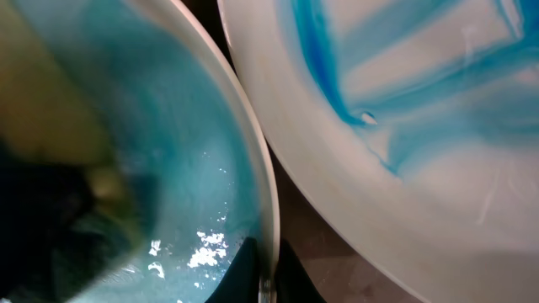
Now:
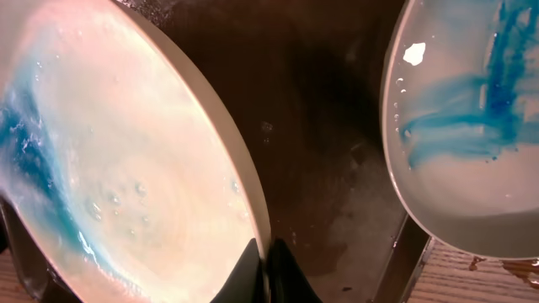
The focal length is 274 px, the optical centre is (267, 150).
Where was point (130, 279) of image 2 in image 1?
out of view
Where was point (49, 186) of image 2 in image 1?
out of view
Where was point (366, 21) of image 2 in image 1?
out of view
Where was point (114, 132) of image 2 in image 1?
out of view
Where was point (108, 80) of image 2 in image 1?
out of view
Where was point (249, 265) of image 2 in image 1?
on the gripper
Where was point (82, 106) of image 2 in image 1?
out of view
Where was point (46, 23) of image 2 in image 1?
out of view
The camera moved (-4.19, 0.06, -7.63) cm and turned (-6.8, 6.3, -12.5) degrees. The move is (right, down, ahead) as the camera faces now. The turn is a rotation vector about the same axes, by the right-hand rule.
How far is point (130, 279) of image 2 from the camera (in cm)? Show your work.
In image 1: out of view, so can't triangulate
Depth by eye ≈ 13.8 cm
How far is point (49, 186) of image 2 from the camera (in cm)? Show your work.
In image 1: out of view, so can't triangulate
Depth by eye ≈ 13.8 cm
